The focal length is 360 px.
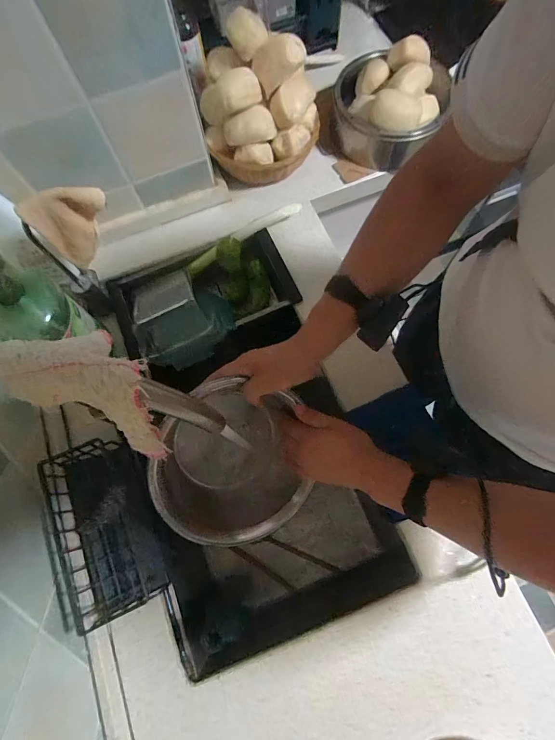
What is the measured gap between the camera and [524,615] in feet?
1.721

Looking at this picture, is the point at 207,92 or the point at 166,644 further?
the point at 207,92

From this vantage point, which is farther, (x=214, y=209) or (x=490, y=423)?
(x=214, y=209)

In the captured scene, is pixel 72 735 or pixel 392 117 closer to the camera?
pixel 72 735

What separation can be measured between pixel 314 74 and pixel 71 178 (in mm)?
629

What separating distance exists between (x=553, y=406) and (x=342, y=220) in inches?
32.80

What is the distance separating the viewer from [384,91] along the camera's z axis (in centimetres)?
70.1

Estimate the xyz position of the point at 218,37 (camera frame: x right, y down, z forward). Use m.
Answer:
(-0.126, -0.706, 0.772)

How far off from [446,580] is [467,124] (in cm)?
58.1

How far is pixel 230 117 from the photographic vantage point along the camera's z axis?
65.7 cm

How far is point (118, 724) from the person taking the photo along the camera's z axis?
0.486 metres

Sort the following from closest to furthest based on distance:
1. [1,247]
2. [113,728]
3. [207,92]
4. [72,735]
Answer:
1. [72,735]
2. [113,728]
3. [1,247]
4. [207,92]

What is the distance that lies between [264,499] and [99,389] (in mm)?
391

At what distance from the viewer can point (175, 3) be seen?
672 millimetres

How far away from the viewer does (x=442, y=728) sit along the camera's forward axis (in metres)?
0.483

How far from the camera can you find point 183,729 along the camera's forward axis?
19.22 inches

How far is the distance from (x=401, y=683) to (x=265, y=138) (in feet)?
2.961

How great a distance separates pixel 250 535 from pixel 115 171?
65.1 centimetres

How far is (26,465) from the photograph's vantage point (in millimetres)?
509

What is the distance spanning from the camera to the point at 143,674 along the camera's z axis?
0.510 metres

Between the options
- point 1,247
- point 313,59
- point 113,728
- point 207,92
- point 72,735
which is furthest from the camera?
point 313,59

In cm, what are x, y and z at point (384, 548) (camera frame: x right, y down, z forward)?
(21.0, 35.1, 71.4)

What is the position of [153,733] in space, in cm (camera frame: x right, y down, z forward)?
(-16.6, 48.9, 48.9)
